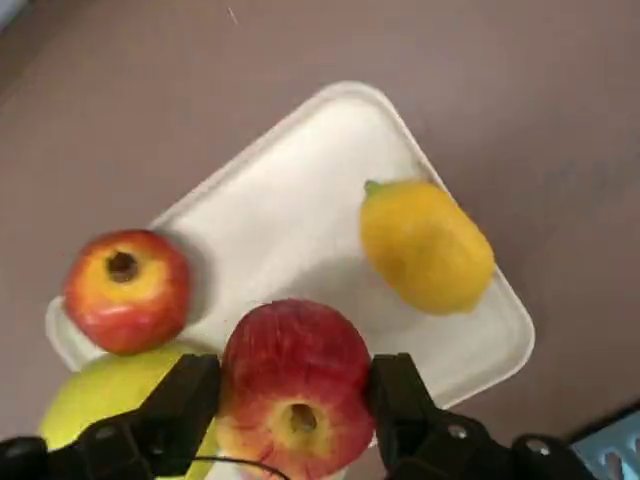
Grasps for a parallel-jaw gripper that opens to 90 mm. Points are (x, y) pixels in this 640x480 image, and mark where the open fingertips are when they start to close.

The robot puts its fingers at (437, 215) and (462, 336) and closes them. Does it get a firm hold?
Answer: No

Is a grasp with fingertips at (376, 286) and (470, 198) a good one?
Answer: Yes

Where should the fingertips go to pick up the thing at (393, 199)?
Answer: [[369, 284], [472, 196]]

